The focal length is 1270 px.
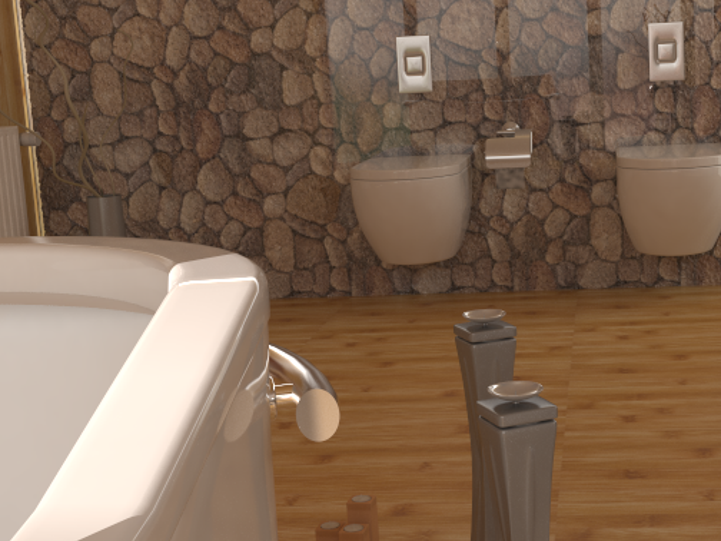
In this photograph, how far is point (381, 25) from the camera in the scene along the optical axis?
4475 mm

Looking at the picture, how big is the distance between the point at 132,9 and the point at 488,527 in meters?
3.13

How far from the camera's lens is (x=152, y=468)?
90cm

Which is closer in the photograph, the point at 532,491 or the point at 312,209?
the point at 532,491

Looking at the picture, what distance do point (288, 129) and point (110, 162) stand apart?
680 millimetres

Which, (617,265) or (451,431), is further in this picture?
(617,265)

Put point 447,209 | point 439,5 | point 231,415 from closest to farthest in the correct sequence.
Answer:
point 231,415, point 447,209, point 439,5

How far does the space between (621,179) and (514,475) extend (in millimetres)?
2646

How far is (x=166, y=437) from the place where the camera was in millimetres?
931

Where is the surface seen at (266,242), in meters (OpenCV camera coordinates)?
(-0.34, -0.10, 4.70)

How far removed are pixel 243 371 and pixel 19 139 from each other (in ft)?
11.8

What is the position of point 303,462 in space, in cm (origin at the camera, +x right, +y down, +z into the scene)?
(-12, 43, 283)

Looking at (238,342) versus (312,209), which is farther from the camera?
(312,209)

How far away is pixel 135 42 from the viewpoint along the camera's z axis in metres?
4.65

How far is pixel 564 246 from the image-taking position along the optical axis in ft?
14.7

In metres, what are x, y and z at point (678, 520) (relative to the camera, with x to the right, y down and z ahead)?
(0.59, 0.46, 2.33)

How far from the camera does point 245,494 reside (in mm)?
1093

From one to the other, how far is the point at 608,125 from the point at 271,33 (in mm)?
1244

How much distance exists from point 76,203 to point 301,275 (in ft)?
2.89

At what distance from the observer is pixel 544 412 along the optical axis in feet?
4.94

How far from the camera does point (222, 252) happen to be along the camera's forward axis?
1.34 meters

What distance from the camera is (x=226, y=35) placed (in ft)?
15.0

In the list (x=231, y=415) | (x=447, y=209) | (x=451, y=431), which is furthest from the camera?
(x=447, y=209)
